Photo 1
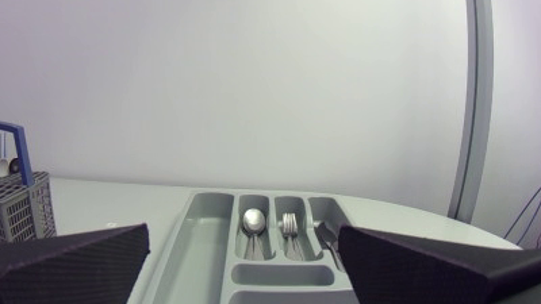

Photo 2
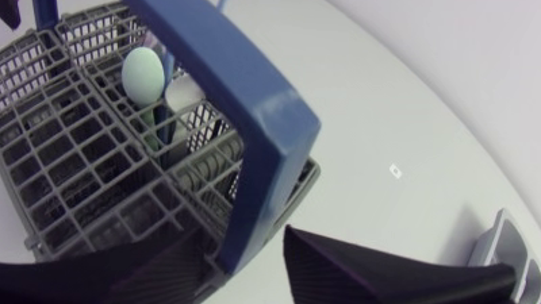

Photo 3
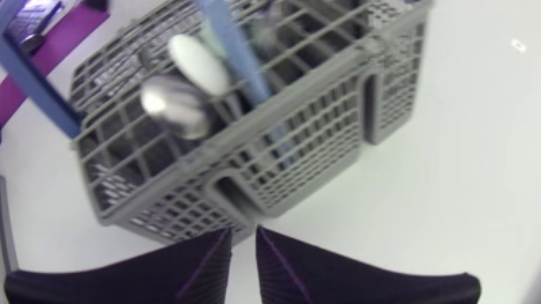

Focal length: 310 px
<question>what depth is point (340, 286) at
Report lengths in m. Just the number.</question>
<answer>0.050</answer>
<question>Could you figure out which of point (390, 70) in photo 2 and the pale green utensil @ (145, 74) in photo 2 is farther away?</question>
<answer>point (390, 70) in photo 2</answer>
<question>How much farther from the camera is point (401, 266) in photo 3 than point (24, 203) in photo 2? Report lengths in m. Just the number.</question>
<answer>0.083</answer>
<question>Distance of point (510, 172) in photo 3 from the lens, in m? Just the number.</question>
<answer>0.196</answer>
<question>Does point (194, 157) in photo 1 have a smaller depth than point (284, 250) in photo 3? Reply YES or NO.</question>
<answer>NO</answer>
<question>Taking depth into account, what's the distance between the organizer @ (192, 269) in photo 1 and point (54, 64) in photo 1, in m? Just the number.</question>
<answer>0.713</answer>
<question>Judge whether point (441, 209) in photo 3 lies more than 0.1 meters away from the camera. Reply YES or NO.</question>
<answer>YES</answer>
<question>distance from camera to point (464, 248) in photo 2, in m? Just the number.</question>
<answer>0.344</answer>
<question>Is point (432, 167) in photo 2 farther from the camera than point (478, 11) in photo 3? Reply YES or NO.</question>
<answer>YES</answer>
